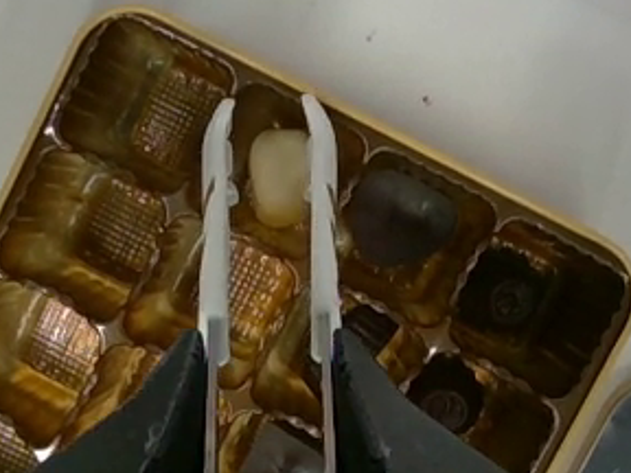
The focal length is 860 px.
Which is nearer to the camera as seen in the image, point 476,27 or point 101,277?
point 101,277

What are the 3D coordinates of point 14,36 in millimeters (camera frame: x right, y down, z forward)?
(-107, -71, 299)

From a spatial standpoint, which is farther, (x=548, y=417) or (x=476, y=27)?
(x=476, y=27)

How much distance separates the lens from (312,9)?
0.298 m

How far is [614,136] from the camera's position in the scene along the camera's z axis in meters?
0.302

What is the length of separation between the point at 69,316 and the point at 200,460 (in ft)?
0.473

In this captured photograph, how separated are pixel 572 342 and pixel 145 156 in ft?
0.456

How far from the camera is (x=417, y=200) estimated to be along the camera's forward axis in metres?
0.256

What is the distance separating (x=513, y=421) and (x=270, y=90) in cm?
12.1

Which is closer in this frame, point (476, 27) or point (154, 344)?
point (154, 344)

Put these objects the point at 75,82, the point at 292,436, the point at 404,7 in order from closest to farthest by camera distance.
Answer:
the point at 75,82 < the point at 292,436 < the point at 404,7

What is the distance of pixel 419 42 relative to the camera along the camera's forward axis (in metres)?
0.299

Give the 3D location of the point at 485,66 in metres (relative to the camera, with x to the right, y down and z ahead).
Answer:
(0.059, -0.059, 0.300)

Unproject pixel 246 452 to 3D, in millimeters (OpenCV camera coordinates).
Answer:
(-22, 68, 272)

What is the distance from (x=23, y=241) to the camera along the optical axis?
25.8 centimetres

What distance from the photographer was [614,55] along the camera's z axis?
0.299 meters

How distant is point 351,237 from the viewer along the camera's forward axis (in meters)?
0.260

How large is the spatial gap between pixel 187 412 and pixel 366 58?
0.687ft

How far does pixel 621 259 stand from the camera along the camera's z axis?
0.814 feet

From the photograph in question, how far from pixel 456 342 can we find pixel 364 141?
0.215 feet

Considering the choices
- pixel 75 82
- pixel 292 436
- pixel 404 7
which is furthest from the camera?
pixel 404 7

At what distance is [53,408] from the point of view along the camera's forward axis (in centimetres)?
26.6

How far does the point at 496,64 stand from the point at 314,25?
65mm
